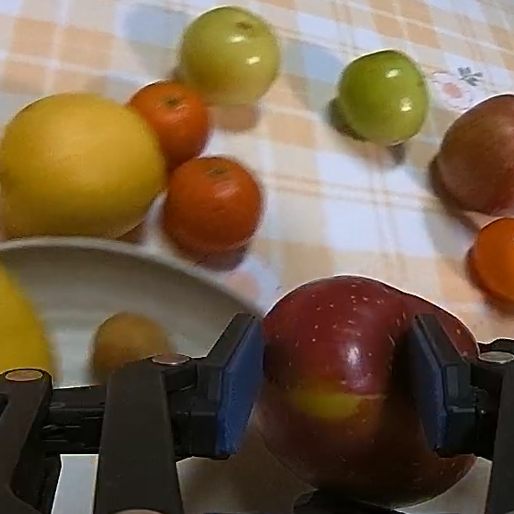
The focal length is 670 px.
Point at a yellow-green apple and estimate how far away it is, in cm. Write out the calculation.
Position in the image: (229, 54)
Opposite edges: (188, 26), (271, 86)
Span in the image = √((271 − 188)² + (86 − 26)²) = 102 px
True span ≈ 4.7 cm
Distance from the camera = focal length × true span / span in the image = 670 × 4.7 / 102 = 30.9 cm
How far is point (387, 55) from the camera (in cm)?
33.0
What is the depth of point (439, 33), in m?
0.447
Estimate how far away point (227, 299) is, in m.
0.229
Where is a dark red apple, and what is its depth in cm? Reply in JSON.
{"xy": [348, 371], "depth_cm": 14.5}
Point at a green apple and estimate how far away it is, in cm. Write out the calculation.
Position in the image: (384, 95)
Opposite edges: (370, 143), (397, 50)
Span in the image = √((397 − 370)² + (143 − 50)²) = 97 px
True span ≈ 4.9 cm
Distance from the camera = focal length × true span / span in the image = 670 × 4.9 / 97 = 33.8 cm
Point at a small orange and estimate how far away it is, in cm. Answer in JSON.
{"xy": [509, 255], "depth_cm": 30.8}
